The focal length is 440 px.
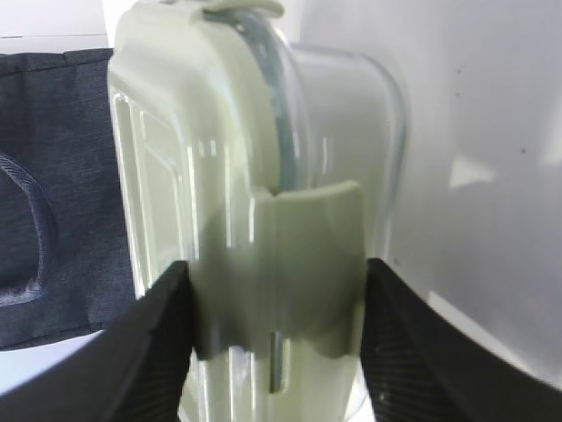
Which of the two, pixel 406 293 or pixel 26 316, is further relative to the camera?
pixel 26 316

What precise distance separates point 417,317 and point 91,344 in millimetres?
61

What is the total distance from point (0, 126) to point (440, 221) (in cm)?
33.8

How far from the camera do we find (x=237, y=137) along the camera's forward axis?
82mm

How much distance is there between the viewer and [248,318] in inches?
3.55

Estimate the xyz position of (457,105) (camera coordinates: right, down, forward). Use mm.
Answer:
(41, -24, 103)

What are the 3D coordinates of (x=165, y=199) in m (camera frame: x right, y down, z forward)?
(-0.033, -0.003, 0.127)

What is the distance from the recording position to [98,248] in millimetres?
351

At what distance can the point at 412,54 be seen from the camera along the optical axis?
113 millimetres

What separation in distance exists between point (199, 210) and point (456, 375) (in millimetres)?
55

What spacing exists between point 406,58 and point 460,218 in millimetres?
43

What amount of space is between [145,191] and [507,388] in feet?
0.377

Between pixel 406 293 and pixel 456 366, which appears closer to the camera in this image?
pixel 456 366

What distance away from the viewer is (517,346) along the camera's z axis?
100 mm

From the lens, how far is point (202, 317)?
10.4 centimetres

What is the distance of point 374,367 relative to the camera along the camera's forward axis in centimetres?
10.3

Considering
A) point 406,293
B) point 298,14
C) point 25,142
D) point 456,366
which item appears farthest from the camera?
point 25,142

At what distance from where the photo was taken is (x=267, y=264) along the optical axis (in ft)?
0.276

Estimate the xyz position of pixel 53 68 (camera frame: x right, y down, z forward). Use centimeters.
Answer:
(-18.1, -11.3, 35.5)

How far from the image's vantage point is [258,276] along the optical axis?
0.279ft

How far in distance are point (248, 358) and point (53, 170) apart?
1.000 ft

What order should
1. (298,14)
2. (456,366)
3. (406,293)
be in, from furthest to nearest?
(298,14) > (406,293) > (456,366)
